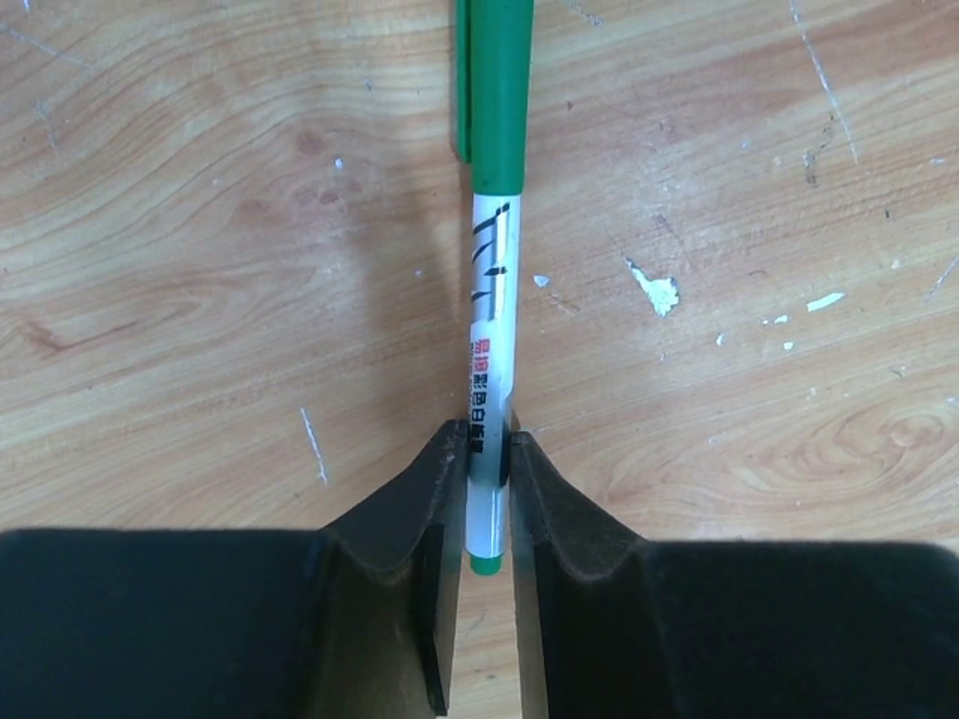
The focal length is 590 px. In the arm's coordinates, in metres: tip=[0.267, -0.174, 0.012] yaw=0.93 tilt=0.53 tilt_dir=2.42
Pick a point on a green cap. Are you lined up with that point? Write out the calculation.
Green cap: pixel (495, 29)
Where the gripper would land: (485, 437)
Gap right in the image ≈ 0.000 m
Gap up in the image ≈ 0.090 m
Image right, in the arm's axes = (cos(yaw), sin(yaw)) = (cos(0.93), sin(0.93)) = (0.598, 0.802)
Image up, in the arm's axes = (-sin(yaw), cos(yaw)) = (-0.802, 0.598)
Move = gap right × image right + gap up × image up = 0.000 × (0.598, 0.802) + 0.090 × (-0.802, 0.598) = (-0.072, 0.054) m
Target = tip + move = (0.267, -0.174) + (-0.072, 0.054) = (0.195, -0.120) m
Distance to move = √((-0.072)² + 0.054²) = 0.090 m
Lined up (within 0.02 m)? 0.090 ≥ 0.02, so no
